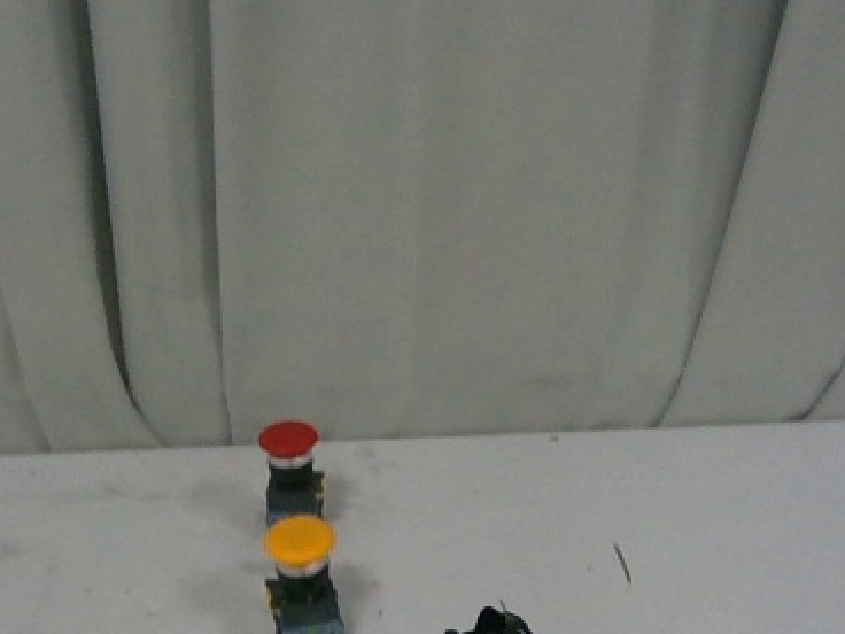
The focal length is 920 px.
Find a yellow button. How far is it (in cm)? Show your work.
Pixel: (297, 540)
Endpoints: (267, 540), (334, 540)
Apparent size = 334 − 267 = 67 px
True size ≈ 3.6 cm
Depth = focal length × true size / apparent size = 920 × 3.6 / 67 = 49.4 cm
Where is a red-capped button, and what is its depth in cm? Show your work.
Pixel: (292, 437)
Endpoints: (258, 439), (318, 439)
Apparent size = 318 − 258 = 60 px
True size ≈ 3.8 cm
Depth = focal length × true size / apparent size = 920 × 3.8 / 60 = 58.3 cm
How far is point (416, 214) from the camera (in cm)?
59.7
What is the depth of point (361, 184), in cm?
58.2
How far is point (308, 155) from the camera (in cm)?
56.8
